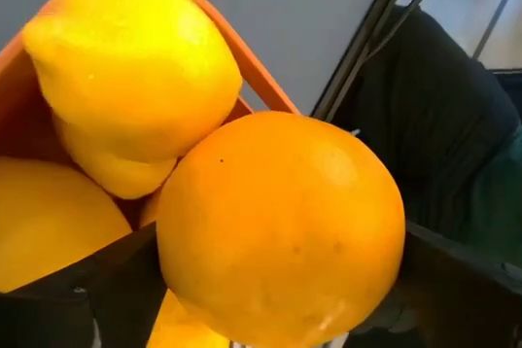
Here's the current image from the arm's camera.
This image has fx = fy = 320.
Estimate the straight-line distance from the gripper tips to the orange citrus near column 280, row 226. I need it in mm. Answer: The gap between the jaw tips and the orange citrus near column 280, row 226 is about 40 millimeters.
